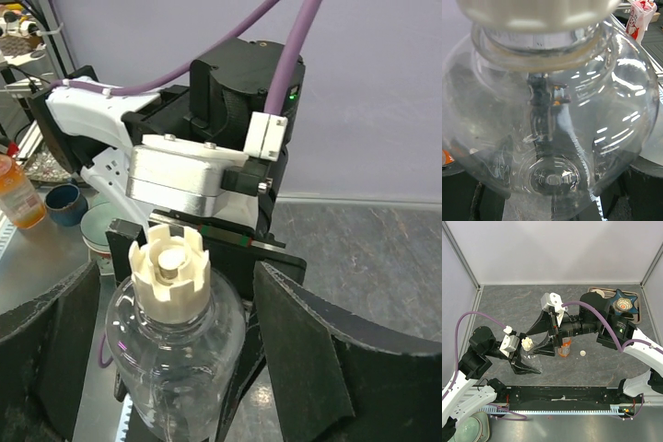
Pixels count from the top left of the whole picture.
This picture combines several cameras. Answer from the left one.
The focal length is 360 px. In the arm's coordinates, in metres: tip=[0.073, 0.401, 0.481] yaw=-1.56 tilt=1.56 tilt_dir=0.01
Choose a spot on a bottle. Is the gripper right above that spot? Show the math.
Bottle: at (174, 359)
Where the gripper would land: (177, 271)
Gap right in the picture ~ -0.003 m
Gap up in the picture ~ -0.029 m
Picture right, in the arm's axes = (cos(yaw), sin(yaw)) = (cos(-1.56), sin(-1.56)) = (0.011, -1.000)
Picture up, in the arm's axes = (-sin(yaw), cos(yaw)) = (1.000, 0.011)
Move = gap right * picture right + gap up * picture up = -0.003 * (0.011, -1.000) + (-0.029) * (1.000, 0.011) = (-0.029, 0.003) m
New position = tip + move = (0.073, 0.401) + (-0.029, 0.003) = (0.044, 0.404) m
Length of the move = sqrt((-0.029)**2 + 0.003**2) = 0.029 m
Lined up (within 0.02 m)? 0.029 >= 0.02, so no
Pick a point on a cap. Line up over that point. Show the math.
Cap: at (170, 269)
Where the gripper would land: (177, 271)
Gap right in the picture ~ -0.001 m
Gap up in the picture ~ -0.008 m
Picture right, in the arm's axes = (cos(yaw), sin(yaw)) = (cos(-1.56), sin(-1.56)) = (0.011, -1.000)
Picture up, in the arm's axes = (-sin(yaw), cos(yaw)) = (1.000, 0.011)
Move = gap right * picture right + gap up * picture up = -0.001 * (0.011, -1.000) + (-0.008) * (1.000, 0.011) = (-0.008, 0.001) m
New position = tip + move = (0.073, 0.401) + (-0.008, 0.001) = (0.065, 0.402) m
Length of the move = sqrt((-0.008)**2 + 0.001**2) = 0.008 m
Lined up to begin with (within 0.02 m)? 0.008 < 0.02, so yes
